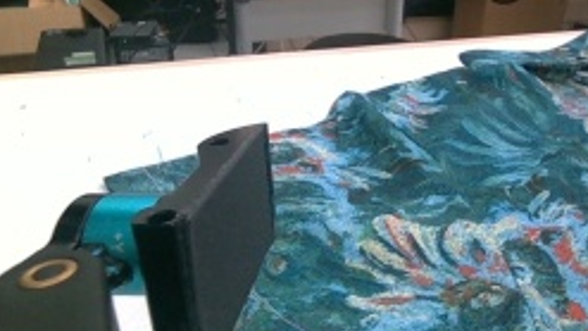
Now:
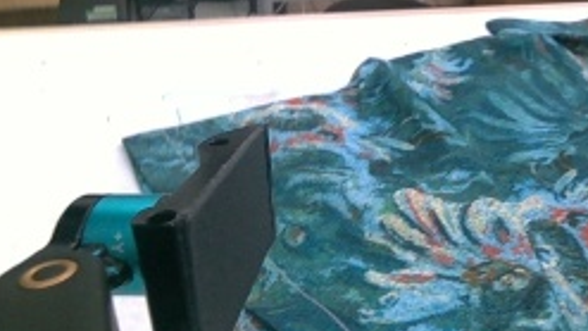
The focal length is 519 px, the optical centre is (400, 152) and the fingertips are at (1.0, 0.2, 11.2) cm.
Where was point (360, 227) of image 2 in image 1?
[341, 253]
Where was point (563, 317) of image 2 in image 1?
[537, 330]
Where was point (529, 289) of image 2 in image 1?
[505, 305]
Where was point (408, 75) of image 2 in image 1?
[384, 106]
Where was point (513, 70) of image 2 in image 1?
[485, 98]
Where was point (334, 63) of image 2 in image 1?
[312, 98]
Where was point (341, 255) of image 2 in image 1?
[322, 282]
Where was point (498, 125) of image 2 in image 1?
[473, 151]
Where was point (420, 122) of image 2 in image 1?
[396, 151]
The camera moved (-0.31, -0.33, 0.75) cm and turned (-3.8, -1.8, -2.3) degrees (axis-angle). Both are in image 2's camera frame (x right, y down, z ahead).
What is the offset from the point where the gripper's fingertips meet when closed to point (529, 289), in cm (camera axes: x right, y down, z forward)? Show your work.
In image 1: (505, 305)
Lens distortion: small
With the camera's turn undone = (505, 305) rotated by (3.8, 1.8, 2.3) degrees = (515, 273)
Shift in y = 273 - 289 = -16 px
Pixels from centre = 273 - 152 = 121 px
Depth = (focal length * move down - pixels from centre * move ahead) / shift = (519 * (-0.33) - 121 * 0.75) / (-16) = (-171.27 - 90.75) / (-16) = -262.02 / (-16) = 16.4 cm
Right of the camera = (x - centre x) * depth / focal length = (529 - 400) * 16.4 / 519 = 4.1 cm
Down from the camera = (y - centre y) * depth / focal length = (289 - 152) * 16.4 / 519 = 4.3 cm
From the fingertips = (right, down, depth) - fingertips = (4.1, 4.3, 16.4) - (1.0, 0.2, 11.2) = (3.1, 4.1, 5.2) cm
Would the fingertips close on that exact spot? no
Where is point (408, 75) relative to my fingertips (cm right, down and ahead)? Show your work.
In image 1: (384, 106)
Lens distortion: small
With the camera's turn undone = (384, 106) rotated by (3.8, 1.8, 2.3) degrees = (403, 71)
Shift in x = 403 - 408 = -5 px, too small to triangulate
Depth by eye ≈ 30.7 cm
Right of the camera = (x - centre x) * depth / focal length = (408 - 400) * 30.7 / 519 = 0.5 cm
Down from the camera = (y - centre y) * depth / focal length = (75 - 152) * 30.7 / 519 = -4.6 cm
From the fingertips = (right, down, depth) - fingertips = (0.5, -4.6, 30.7) - (1.0, 0.2, 11.2) = (-0.5, -4.8, 19.5) cm
Would the fingertips close on that exact spot? no
